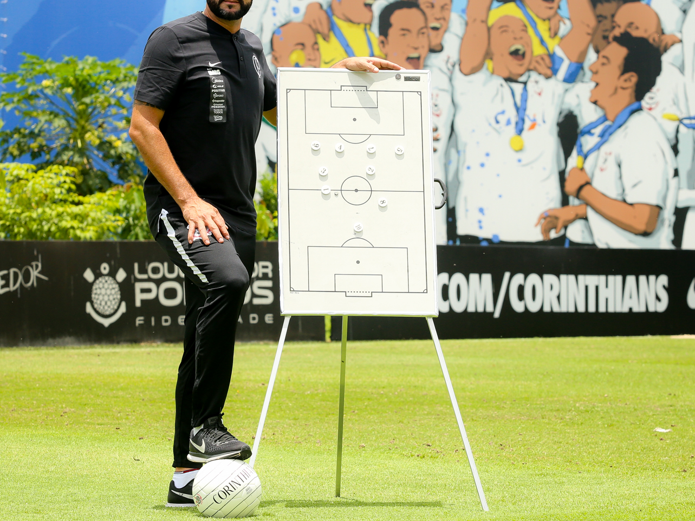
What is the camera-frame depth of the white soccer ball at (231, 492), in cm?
723.4
